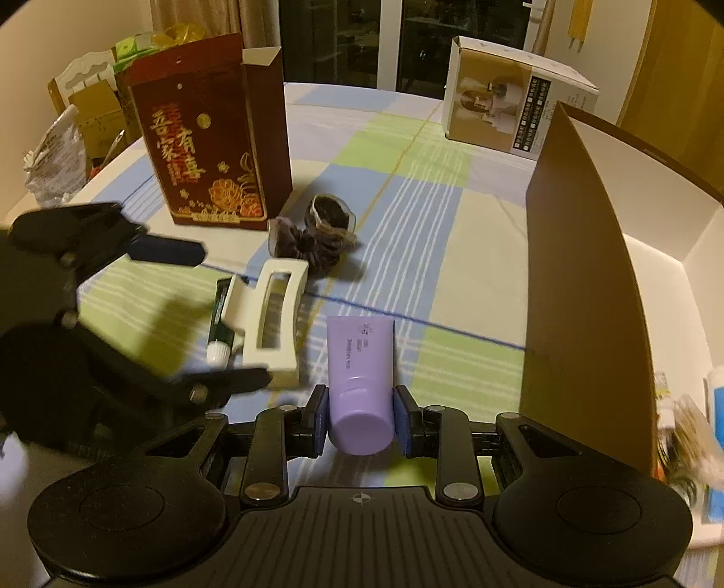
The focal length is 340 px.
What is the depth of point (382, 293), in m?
0.24
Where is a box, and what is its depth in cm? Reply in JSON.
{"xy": [209, 98], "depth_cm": 18.2}
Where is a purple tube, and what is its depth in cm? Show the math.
Pixel: (358, 342)
Edge pixels: (328, 385), (392, 385)
Apparent span = 392 - 328 = 64 px
Actual span ~ 2.7 cm
Depth = focal length * actual span / apparent span = 340 * 2.7 / 64 = 14.3 cm
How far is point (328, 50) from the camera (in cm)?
150.5
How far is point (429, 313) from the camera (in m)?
0.23
